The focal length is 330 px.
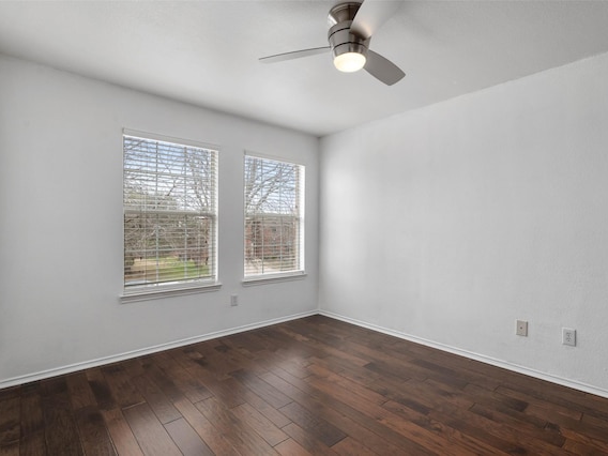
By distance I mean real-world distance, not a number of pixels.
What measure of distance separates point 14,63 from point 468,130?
3706 mm

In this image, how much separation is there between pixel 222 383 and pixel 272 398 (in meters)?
0.46

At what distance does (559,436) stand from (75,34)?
12.6ft

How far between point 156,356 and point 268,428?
1.58 m

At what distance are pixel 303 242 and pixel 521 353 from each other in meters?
2.67

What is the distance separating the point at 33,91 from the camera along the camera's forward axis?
8.69 feet

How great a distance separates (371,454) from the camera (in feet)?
5.71

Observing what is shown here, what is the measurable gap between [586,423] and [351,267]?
2561 mm

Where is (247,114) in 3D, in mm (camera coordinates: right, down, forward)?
(-611, -1251, 3698)

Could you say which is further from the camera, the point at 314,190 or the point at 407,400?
the point at 314,190

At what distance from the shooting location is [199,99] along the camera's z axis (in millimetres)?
3284

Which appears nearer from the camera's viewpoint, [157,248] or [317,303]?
[157,248]

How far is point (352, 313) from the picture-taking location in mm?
4132

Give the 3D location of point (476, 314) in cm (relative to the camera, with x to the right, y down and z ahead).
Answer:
(157, 78, 297)

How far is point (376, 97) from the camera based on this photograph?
316 centimetres

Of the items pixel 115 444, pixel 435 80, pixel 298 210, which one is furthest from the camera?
pixel 298 210

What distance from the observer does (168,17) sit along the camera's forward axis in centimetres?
203

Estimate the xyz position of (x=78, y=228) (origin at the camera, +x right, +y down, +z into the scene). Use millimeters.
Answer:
(-1849, 4, 2839)

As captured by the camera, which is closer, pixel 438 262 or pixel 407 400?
pixel 407 400

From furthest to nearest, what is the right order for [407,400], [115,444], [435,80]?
1. [435,80]
2. [407,400]
3. [115,444]

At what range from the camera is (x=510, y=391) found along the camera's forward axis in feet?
7.75

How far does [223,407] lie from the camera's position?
223cm

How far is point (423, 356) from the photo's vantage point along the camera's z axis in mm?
3029
